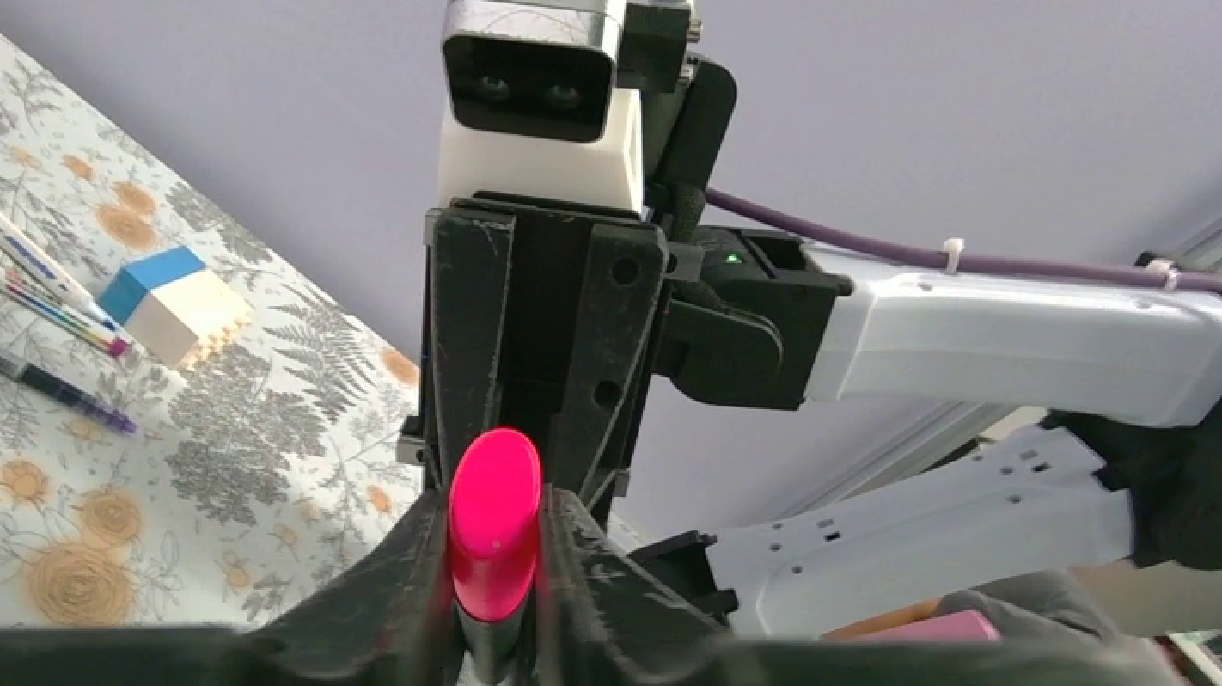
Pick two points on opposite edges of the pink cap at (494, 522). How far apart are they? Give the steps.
Actual span ≈ 3.4 cm
Opposite edges: (494, 430), (494, 621)
Span in pixels = 621 - 430 = 191 px
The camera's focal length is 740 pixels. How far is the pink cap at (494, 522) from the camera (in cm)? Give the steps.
Distance from the camera = focal length · actual span / span in pixels = 740 · 3.4 / 191 = 13.2 cm
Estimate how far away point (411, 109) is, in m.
0.586
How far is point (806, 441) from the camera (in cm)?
74.6
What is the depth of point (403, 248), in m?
0.641
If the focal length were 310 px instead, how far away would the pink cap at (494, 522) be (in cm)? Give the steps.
Distance from the camera = focal length · actual span / span in pixels = 310 · 3.4 / 191 = 5.5 cm
